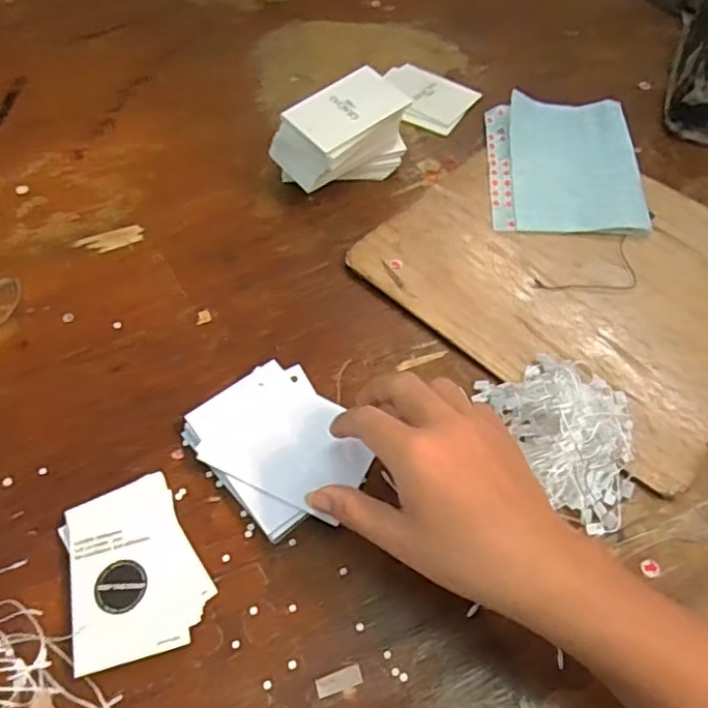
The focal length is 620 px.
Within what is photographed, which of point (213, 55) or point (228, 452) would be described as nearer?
point (228, 452)

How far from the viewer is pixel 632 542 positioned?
0.37m

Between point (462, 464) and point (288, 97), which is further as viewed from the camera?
point (288, 97)

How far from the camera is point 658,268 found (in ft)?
1.57

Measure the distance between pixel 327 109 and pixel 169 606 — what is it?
14.98 inches

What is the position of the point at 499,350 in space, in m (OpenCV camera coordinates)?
(0.103, -0.003, 0.445)

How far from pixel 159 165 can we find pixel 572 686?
51.5 centimetres

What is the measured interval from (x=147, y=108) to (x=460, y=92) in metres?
0.30

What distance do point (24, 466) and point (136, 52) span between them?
0.46 metres

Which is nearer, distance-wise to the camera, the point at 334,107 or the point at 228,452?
the point at 228,452

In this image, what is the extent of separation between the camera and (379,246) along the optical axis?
0.50 m

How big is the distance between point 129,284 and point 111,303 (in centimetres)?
2.2

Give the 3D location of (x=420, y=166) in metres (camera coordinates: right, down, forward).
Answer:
(0.059, -0.167, 0.555)

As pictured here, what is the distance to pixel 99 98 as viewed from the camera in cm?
61.8

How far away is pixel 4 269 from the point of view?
501 millimetres

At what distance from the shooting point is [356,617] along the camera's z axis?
354 mm

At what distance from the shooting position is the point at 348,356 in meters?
0.45

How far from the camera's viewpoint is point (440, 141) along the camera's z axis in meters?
0.57

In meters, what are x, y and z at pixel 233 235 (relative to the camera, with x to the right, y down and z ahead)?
(-0.099, -0.098, 0.515)

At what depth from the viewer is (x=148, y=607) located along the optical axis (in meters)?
0.35

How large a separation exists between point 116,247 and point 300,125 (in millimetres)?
180

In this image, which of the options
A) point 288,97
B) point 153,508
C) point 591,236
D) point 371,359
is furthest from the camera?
point 288,97

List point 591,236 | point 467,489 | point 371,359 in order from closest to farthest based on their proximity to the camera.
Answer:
point 467,489 < point 371,359 < point 591,236
